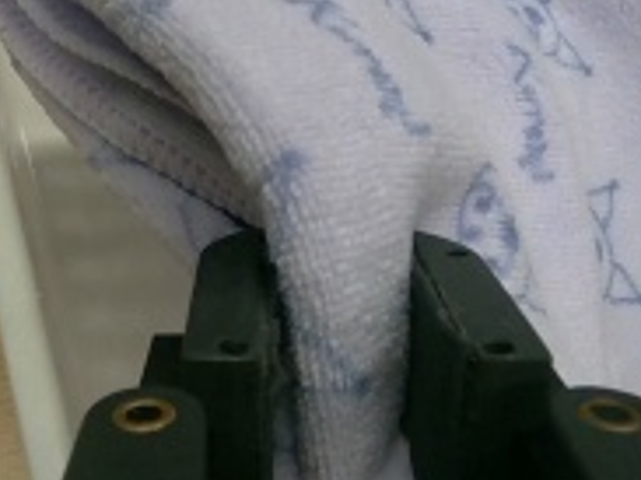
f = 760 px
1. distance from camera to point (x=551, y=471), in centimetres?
Looks like 7.2 cm.
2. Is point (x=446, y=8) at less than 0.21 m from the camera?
yes
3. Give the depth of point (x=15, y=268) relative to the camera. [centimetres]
It's roughly 10.2 cm from the lens.
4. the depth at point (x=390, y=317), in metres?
Somewhere near 0.094 m.
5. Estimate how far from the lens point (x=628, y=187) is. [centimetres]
Depth: 17.4 cm.
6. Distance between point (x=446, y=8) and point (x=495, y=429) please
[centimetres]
9.6 cm
